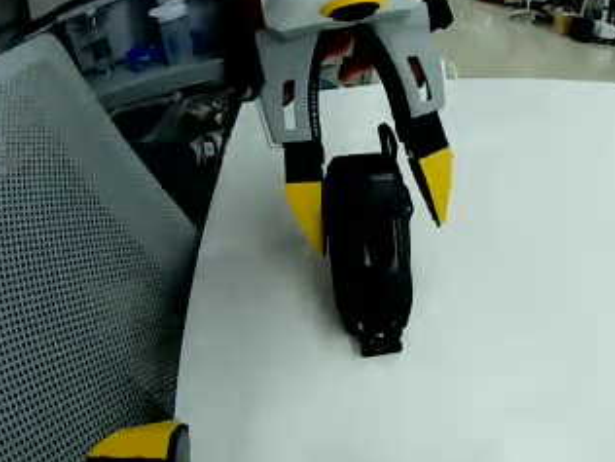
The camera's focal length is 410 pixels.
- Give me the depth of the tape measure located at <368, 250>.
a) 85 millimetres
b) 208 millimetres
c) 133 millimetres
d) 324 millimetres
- b
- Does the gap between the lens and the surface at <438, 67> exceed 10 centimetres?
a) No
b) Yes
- b
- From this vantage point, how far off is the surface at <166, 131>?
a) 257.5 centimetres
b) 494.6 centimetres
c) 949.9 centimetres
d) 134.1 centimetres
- d
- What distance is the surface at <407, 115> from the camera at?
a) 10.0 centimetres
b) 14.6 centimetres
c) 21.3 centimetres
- c
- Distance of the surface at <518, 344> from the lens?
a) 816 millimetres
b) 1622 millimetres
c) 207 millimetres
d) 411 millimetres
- c
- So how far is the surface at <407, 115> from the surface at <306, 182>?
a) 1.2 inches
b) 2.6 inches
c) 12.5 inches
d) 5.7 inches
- b
